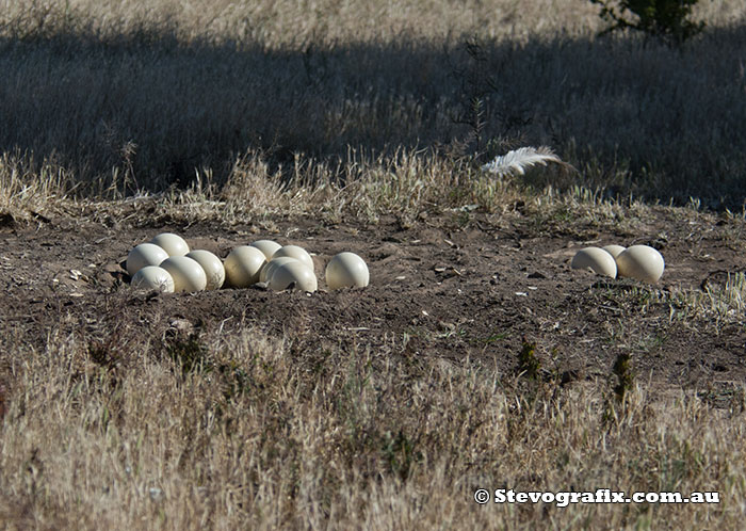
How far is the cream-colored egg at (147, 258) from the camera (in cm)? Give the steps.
Opposite edges: (125, 269), (165, 251)
Actual size ≈ 27.1 cm
Apparent size = sqrt((165 - 125)^2 + (269 - 251)^2) = 44 px
Focal length ≈ 1770 px
Depth = focal length * actual size / apparent size = 1770 * 27.1 / 44 = 1090.2 cm
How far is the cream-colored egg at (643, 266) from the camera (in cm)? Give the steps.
Opposite edges: (616, 264), (665, 264)
Actual size ≈ 32.2 cm
Apparent size = 665 - 616 = 49 px
Depth = focal length * actual size / apparent size = 1770 * 32.2 / 49 = 1163.1 cm
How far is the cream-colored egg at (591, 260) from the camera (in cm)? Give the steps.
Opposite edges: (572, 258), (617, 270)
Actual size ≈ 31.0 cm
Apparent size = sqrt((617 - 572)^2 + (270 - 258)^2) = 47 px
Depth = focal length * actual size / apparent size = 1770 * 31.0 / 47 = 1167.4 cm
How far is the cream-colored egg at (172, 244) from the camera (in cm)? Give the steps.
Opposite edges: (158, 234), (185, 254)
Actual size ≈ 22.4 cm
Apparent size = sqrt((185 - 158)^2 + (254 - 234)^2) = 34 px
Depth = focal length * actual size / apparent size = 1770 * 22.4 / 34 = 1166.1 cm
